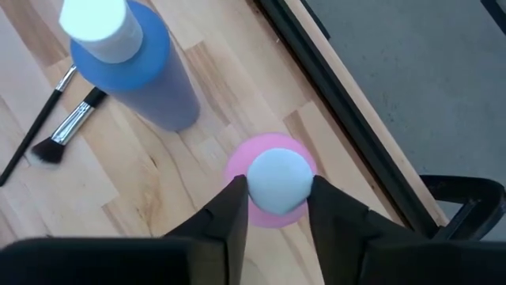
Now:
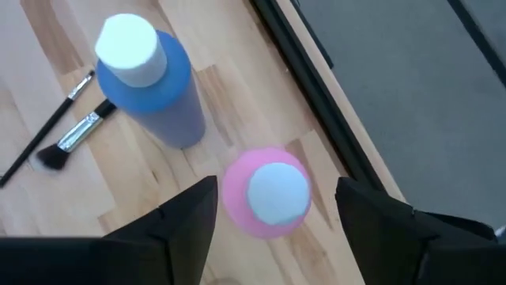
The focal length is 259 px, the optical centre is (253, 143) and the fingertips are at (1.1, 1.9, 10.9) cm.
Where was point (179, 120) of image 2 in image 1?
[167, 99]
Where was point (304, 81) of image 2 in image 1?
[298, 50]
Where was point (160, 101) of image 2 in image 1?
[141, 78]
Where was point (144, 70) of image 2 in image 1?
[117, 42]
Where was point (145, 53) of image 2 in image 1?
[115, 22]
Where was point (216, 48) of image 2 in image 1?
[202, 23]
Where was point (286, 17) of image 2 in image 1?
out of view
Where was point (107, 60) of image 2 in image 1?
[75, 34]
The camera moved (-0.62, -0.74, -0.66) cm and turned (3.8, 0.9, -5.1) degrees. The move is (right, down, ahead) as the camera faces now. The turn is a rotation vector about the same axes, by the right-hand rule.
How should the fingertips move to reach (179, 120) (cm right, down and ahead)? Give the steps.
In image 1: (167, 99)
Lens distortion: small
Corrected for the turn = (167, 99) rotated by (-3.8, -0.9, 5.1) degrees = (167, 109)
Disparity in x = 167 − 179 = -12 px
Pixels from centre = 167 − 253 = -86 px
Depth = (focal length × move right − pixels from centre × move ahead) ÷ disparity = (259 × (-0.62) − (-86) × (-0.66)) ÷ (-12) = (-160.58 − 56.76) ÷ (-12) = -217.34 ÷ (-12) = 18.1 cm
Right of the camera = (x − centre x) × depth ÷ focal length = (179 − 253) × 18.1 ÷ 259 = -5.2 cm
Down from the camera = (y − centre y) × depth ÷ focal length = (120 − 143) × 18.1 ÷ 259 = -1.6 cm
From the fingertips = (right, down, depth) − fingertips = (-5.2, -1.6, 18.1) − (1.1, 1.9, 10.9) = (-6.3, -3.5, 7.2) cm
Between the fingers? no
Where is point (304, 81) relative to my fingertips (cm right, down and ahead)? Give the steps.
In image 1: (298, 50)
Lens distortion: small
Corrected for the turn = (298, 50) rotated by (-3.8, -0.9, 5.1) degrees = (300, 73)
Disparity in y = 73 − 81 = -8 px, too small to triangulate
Estimated depth ≈ 27.5 cm
Right of the camera = (x − centre x) × depth ÷ focal length = (304 − 253) × 27.5 ÷ 259 = 5.4 cm
Down from the camera = (y − centre y) × depth ÷ focal length = (81 − 143) × 27.5 ÷ 259 = -6.6 cm
From the fingertips = (right, down, depth) − fingertips = (5.4, -6.6, 27.5) − (1.1, 1.9, 10.9) = (4.3, -8.5, 16.6) cm
Between the fingers? no
